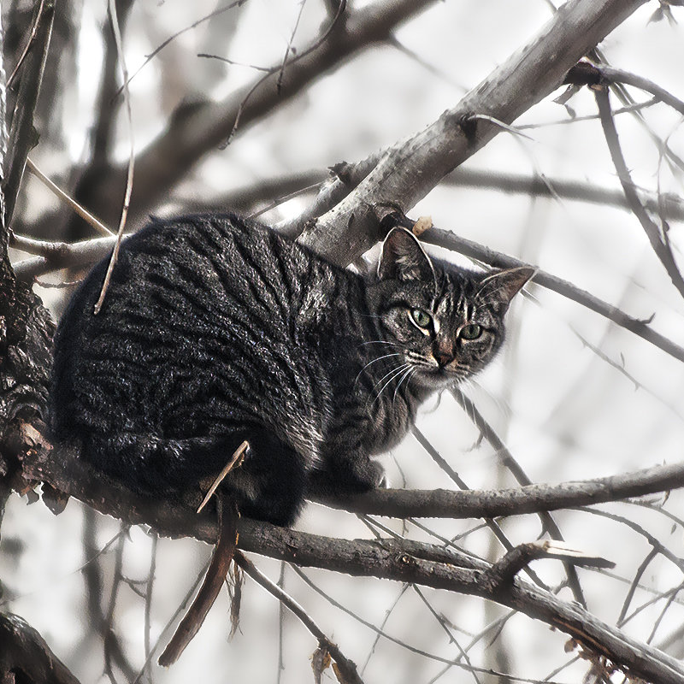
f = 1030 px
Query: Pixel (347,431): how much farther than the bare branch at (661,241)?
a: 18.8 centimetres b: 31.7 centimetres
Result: a: 18.8 centimetres
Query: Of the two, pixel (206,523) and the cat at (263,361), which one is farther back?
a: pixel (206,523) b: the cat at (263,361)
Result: b: the cat at (263,361)
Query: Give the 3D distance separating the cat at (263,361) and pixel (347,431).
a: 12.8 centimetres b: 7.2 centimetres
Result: a: 12.8 centimetres
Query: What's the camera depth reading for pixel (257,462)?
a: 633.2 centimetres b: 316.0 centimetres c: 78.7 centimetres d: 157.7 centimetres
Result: c: 78.7 centimetres
